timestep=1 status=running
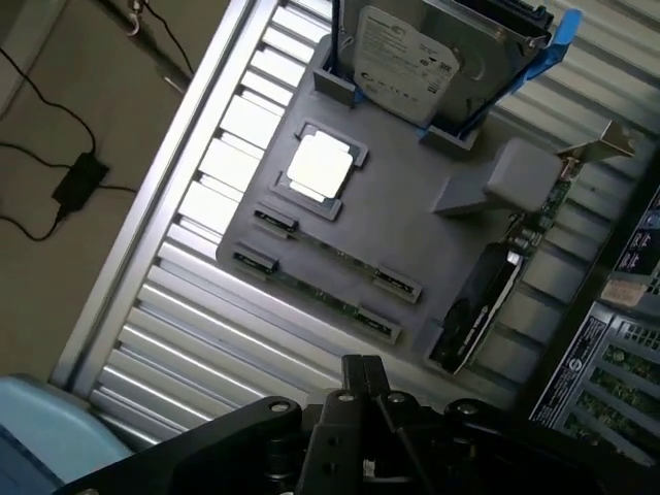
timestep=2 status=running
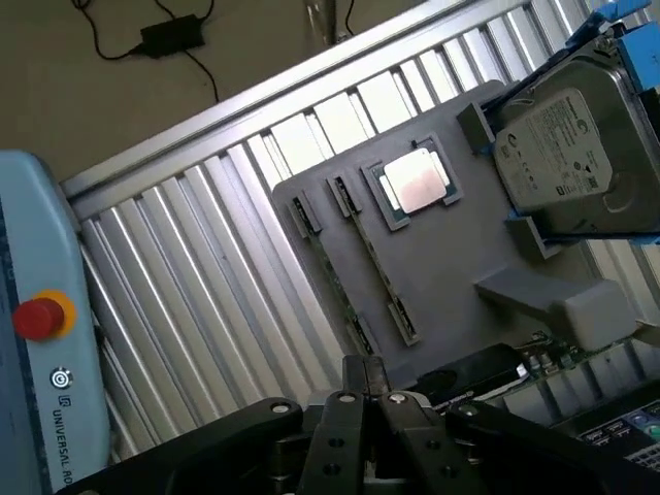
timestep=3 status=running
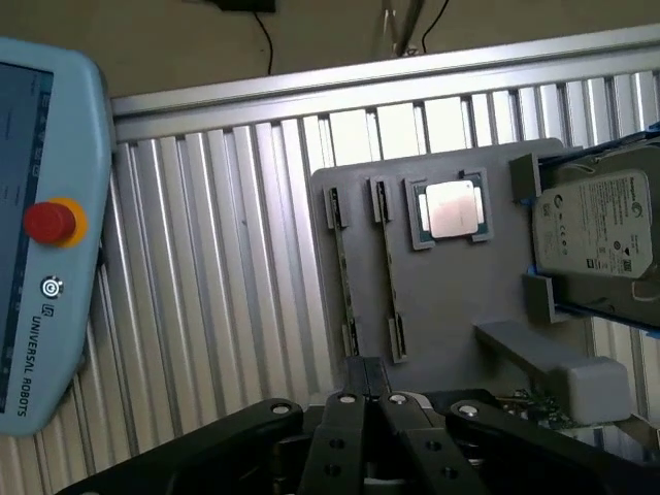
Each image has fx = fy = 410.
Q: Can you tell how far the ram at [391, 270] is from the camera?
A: I'd say 32.7 cm.
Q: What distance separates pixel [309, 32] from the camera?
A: It's 117.2 cm away.
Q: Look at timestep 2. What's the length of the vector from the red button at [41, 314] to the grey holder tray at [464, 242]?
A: Around 32.0 cm.
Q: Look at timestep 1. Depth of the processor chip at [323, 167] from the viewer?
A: Roughly 31.5 cm from the viewpoint.
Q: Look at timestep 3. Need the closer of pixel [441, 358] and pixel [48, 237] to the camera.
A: The nearer one is pixel [48, 237].
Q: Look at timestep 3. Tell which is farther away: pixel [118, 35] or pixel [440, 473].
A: Pixel [118, 35] is further.
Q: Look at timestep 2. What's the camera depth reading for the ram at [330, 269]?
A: About 33.2 cm.
